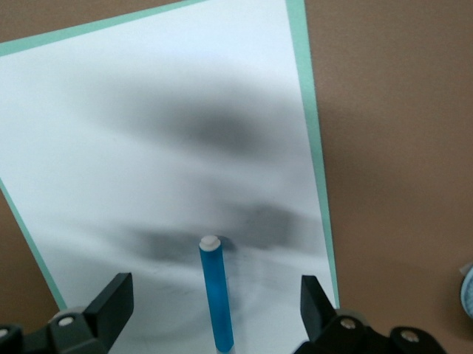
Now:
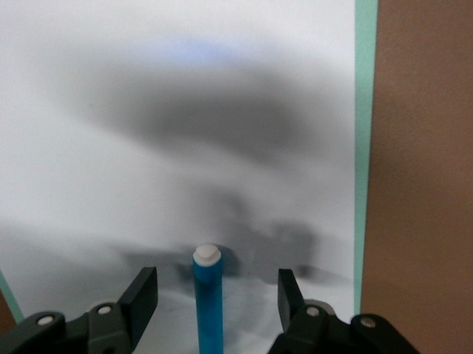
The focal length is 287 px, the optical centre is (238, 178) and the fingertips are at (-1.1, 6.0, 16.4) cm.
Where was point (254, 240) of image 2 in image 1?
[245, 224]
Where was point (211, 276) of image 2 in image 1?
[214, 257]
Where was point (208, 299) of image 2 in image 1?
[214, 278]
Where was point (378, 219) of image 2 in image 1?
[337, 202]
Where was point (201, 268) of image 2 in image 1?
[205, 252]
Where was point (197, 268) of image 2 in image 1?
[203, 252]
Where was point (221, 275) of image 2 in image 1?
[222, 257]
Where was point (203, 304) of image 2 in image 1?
[210, 283]
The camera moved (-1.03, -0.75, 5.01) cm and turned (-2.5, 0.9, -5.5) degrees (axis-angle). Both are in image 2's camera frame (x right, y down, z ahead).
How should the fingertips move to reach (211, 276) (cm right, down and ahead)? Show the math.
Same point in image 1: (214, 257)
Lens distortion: small
Without the rotation = (214, 257) rotated by (2.5, -0.9, 5.5) degrees = (203, 241)
Disparity in y = 241 - 276 = -35 px
Pixels from centre = 241 - 178 = 63 px
Depth = (focal length * move down - pixels from centre * move ahead) / disparity = (287 * (-0.75) - 63 * 5.01) / (-35) = (-215.25 - 315.63) / (-35) = -530.88 / (-35) = 15.2 cm
Right of the camera = (x - centre x) * depth / focal length = (211 - 238) * 15.2 / 287 = -1.4 cm
Down from the camera = (y - centre y) * depth / focal length = (276 - 178) * 15.2 / 287 = 5.2 cm
From the fingertips = (right, down, depth) - fingertips = (-1.4, 5.2, 15.2) - (-1.1, 6.0, 16.4) = (-0.3, -0.8, -1.2) cm
If I closed now, would that point be between the fingertips? yes
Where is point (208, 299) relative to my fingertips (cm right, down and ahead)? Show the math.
Same point in image 1: (214, 278)
Lens distortion: small
Without the rotation = (214, 278) rotated by (2.5, -0.9, 5.5) degrees = (201, 261)
Disparity in y = 261 - 299 = -38 px
Pixels from centre = 261 - 178 = 83 px
Depth = (focal length * move down - pixels from centre * move ahead) / disparity = (287 * (-0.75) - 83 * 5.01) / (-38) = (-215.25 - 415.83) / (-38) = -631.08 / (-38) = 16.6 cm
Right of the camera = (x - centre x) * depth / focal length = (208 - 238) * 16.6 / 287 = -1.7 cm
Down from the camera = (y - centre y) * depth / focal length = (299 - 178) * 16.6 / 287 = 7.0 cm
From the fingertips = (right, down, depth) - fingertips = (-1.7, 7.0, 16.6) - (-1.1, 6.0, 16.4) = (-0.6, 1.0, 0.2) cm
If I closed now, would that point be between the fingertips? maybe
